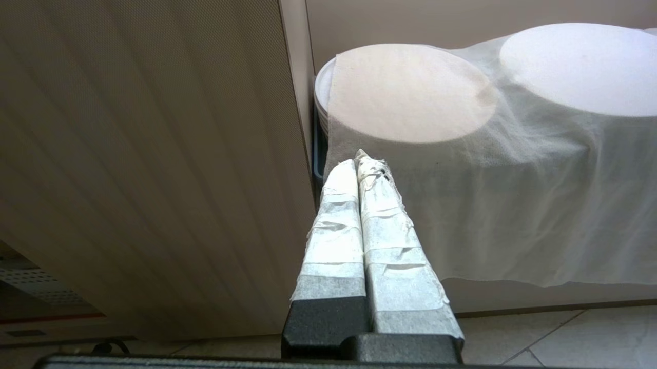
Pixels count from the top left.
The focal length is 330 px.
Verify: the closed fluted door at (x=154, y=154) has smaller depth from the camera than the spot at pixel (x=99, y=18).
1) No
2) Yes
1
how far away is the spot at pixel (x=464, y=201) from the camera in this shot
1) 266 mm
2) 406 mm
2
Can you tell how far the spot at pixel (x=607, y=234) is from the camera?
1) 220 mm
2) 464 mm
2
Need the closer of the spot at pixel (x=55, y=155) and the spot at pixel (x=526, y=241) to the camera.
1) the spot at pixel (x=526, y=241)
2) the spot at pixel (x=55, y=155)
2
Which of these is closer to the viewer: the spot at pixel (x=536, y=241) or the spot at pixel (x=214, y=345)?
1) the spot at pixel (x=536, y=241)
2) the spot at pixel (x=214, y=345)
1
